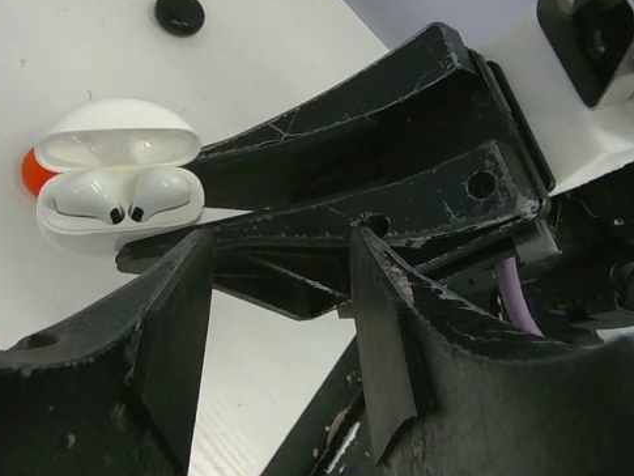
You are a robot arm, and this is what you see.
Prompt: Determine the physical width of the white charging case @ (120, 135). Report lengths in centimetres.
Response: around 4.1 cm

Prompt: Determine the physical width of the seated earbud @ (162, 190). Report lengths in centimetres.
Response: around 1.7 cm

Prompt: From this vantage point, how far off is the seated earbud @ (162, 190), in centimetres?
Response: around 15.0 cm

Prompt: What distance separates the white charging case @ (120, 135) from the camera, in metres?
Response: around 0.145 m

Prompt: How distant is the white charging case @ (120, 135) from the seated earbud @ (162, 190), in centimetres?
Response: around 2.0 cm

